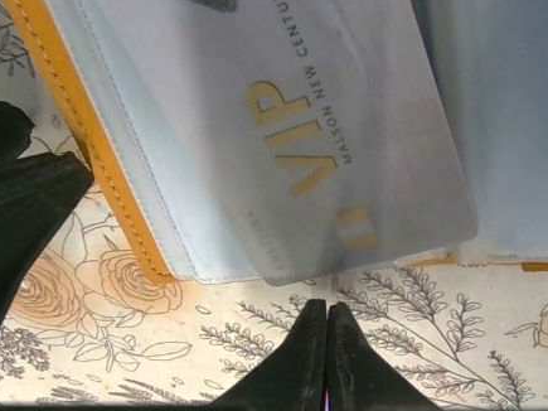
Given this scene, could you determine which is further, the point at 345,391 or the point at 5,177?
the point at 5,177

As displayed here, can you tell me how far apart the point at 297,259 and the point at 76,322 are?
3.73 inches

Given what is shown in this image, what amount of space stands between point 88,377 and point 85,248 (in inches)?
2.58

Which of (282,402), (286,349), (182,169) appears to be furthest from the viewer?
(182,169)

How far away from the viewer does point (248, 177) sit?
0.395ft

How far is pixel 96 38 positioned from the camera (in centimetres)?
11.3

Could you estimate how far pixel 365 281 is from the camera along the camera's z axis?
0.480 feet

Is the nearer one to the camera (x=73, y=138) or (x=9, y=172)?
(x=9, y=172)

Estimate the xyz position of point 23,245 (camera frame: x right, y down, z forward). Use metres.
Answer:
(-0.055, 0.009, 0.126)

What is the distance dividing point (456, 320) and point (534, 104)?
6.9 cm

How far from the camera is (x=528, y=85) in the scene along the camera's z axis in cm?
9.9

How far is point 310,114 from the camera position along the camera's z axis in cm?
10.9

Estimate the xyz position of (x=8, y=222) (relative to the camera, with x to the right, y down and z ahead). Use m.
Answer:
(-0.054, 0.004, 0.118)

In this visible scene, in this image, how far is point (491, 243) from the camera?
0.12 m

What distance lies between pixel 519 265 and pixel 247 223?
0.224 feet

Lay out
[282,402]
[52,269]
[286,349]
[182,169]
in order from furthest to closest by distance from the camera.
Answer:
[52,269] > [182,169] > [286,349] > [282,402]

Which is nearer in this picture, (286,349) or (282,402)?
(282,402)

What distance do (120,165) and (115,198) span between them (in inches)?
0.45

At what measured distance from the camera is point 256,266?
13.6 centimetres

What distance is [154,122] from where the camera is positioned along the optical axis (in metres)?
0.12

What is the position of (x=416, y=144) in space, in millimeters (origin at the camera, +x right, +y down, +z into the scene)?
(28, -12, 107)

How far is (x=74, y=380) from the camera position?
20.8 cm

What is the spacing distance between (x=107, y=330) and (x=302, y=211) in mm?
97
